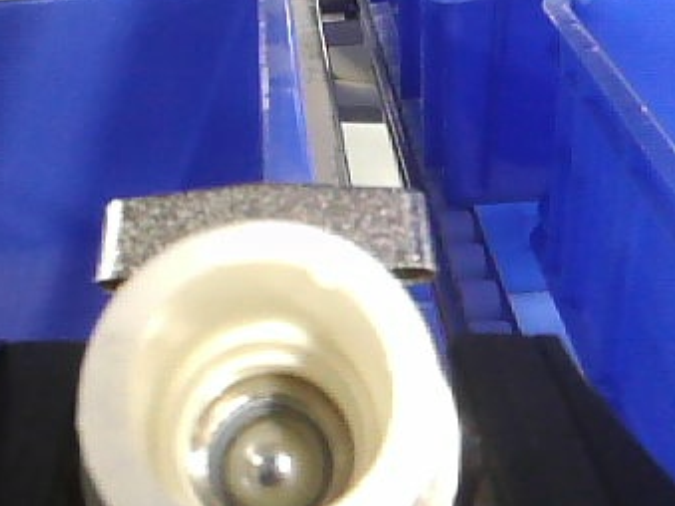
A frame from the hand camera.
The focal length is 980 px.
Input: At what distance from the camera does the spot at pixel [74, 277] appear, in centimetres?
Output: The depth is 57.0 centimetres.
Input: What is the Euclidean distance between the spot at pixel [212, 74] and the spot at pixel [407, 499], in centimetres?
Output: Close to 46.3 centimetres.
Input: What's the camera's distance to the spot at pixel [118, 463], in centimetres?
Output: Its depth is about 9.3 centimetres.
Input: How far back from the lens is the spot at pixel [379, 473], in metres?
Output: Somewhere near 0.095 metres.
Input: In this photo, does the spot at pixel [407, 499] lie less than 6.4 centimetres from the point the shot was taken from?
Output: no
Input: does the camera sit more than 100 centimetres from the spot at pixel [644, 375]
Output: no
